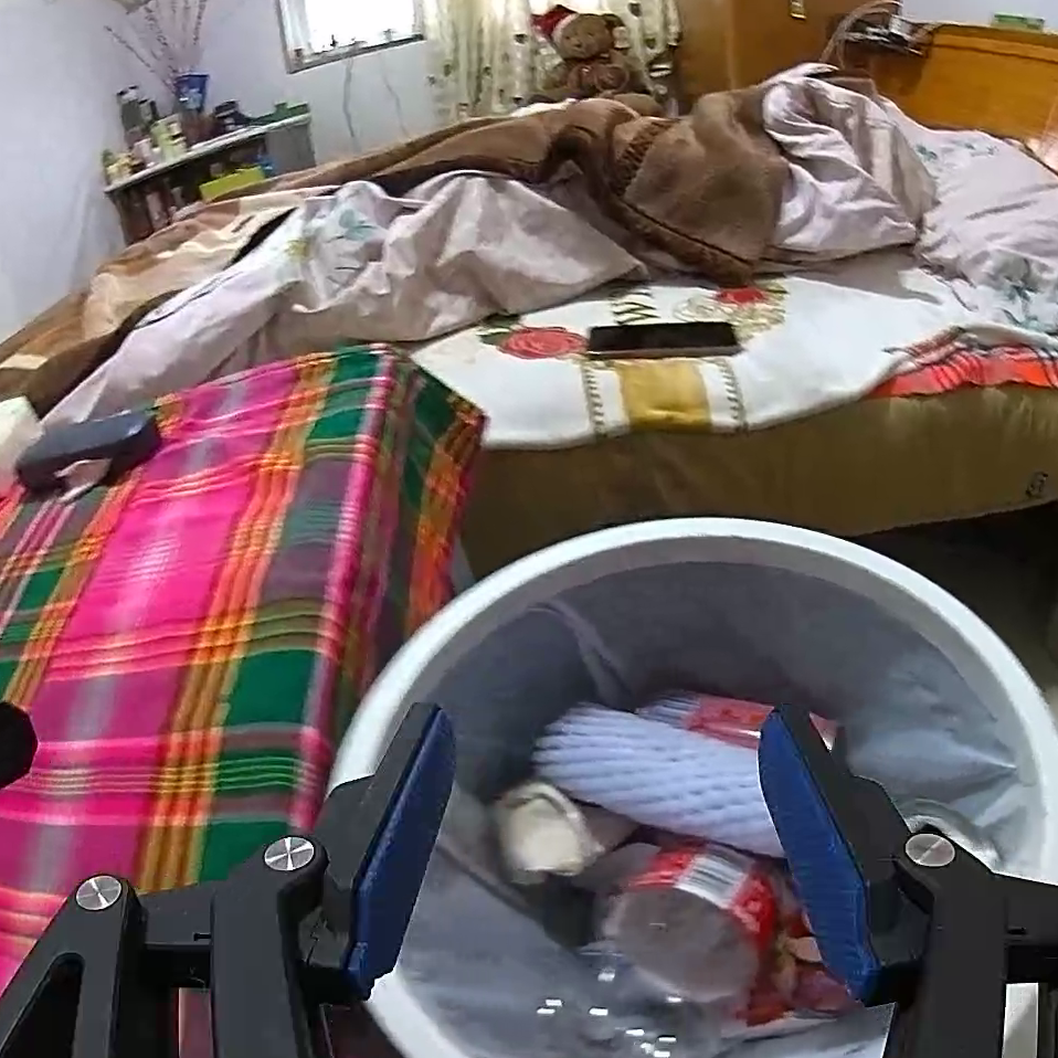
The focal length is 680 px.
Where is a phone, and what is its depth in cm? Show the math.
Position in the image: (648, 339)
Endpoints: (587, 341), (736, 338)
Size in the image = √((736 − 587)² + (341 − 338)²) = 149 px
True size ≈ 15.7 cm
Depth = focal length × true size ÷ size in the image = 680 × 15.7 ÷ 149 = 71.7 cm
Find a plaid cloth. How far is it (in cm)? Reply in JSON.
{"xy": [194, 623], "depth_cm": 27.3}
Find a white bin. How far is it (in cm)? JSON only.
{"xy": [814, 613], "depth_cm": 27.3}
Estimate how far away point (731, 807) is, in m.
0.229
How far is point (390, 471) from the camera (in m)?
0.384
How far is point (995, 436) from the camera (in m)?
0.608
